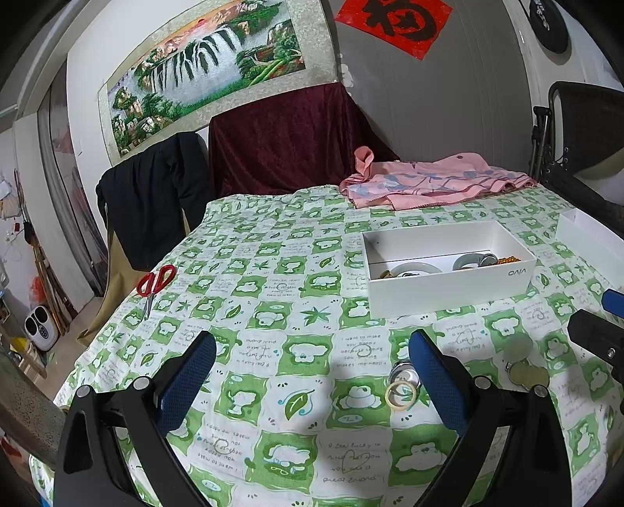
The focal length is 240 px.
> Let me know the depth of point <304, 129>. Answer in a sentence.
The depth of point <304, 129> is 55.7 centimetres.
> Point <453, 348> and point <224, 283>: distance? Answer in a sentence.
The distance separating point <453, 348> and point <224, 283> is roughly 29.1 centimetres.
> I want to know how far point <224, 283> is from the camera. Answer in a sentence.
The scene depth at point <224, 283> is 32.2 centimetres.
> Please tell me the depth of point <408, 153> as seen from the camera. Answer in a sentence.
The camera's distance to point <408, 153> comes out to 72.7 centimetres.
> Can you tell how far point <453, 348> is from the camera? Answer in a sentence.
From the lens, point <453, 348> is about 16.7 centimetres away.
